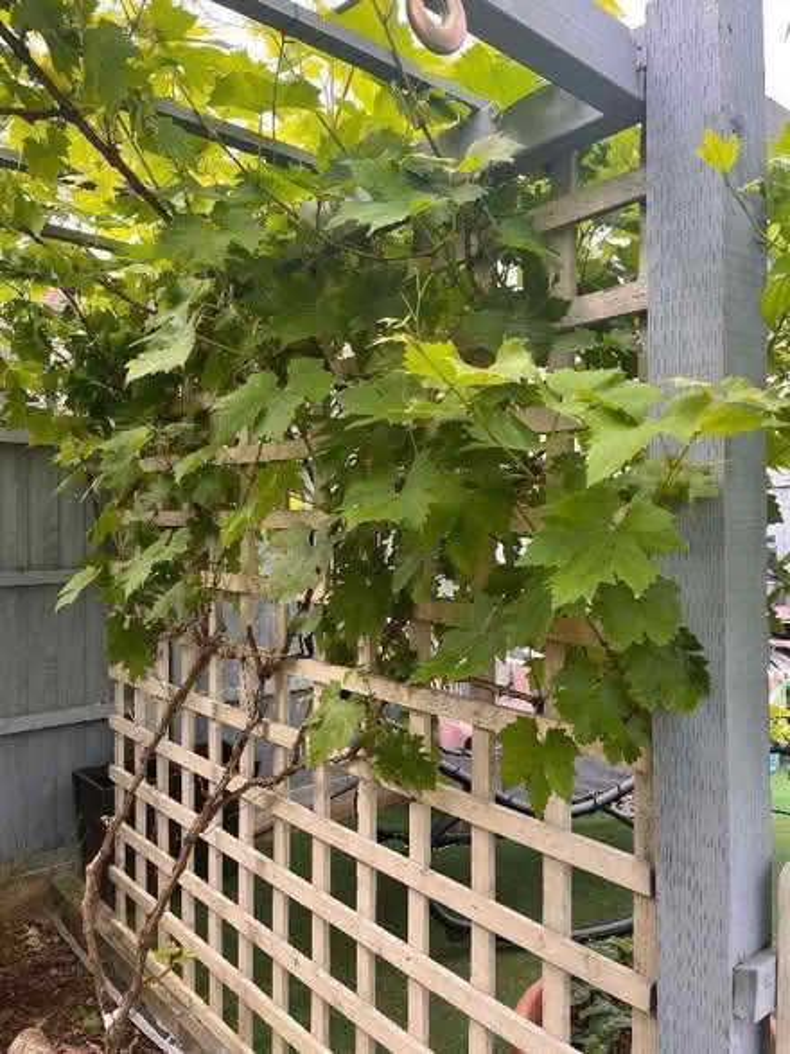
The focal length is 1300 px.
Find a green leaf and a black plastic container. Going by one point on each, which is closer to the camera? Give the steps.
Green leaf: pixel (602, 544), depth ~ 133.0 cm
Black plastic container: pixel (92, 814), depth ~ 350.5 cm
Depths: 133.0 < 350.5
Answer: green leaf
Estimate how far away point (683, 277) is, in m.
1.497
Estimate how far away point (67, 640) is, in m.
3.615
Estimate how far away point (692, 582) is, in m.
1.498
